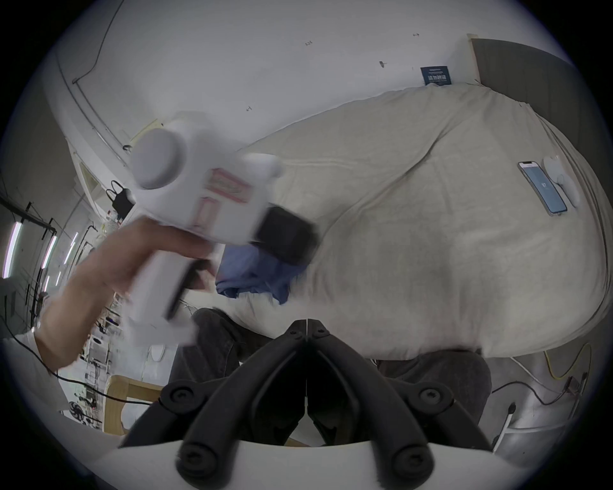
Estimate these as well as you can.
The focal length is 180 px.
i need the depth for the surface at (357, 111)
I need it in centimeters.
65.5 centimeters
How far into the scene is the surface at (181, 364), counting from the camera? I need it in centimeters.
27.5 centimeters
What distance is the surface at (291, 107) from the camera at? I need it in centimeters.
104.7 centimeters
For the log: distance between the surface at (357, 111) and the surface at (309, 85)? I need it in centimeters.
53.2 centimeters
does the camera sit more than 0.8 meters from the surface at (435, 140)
No
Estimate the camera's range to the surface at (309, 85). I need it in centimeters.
88.0 centimeters
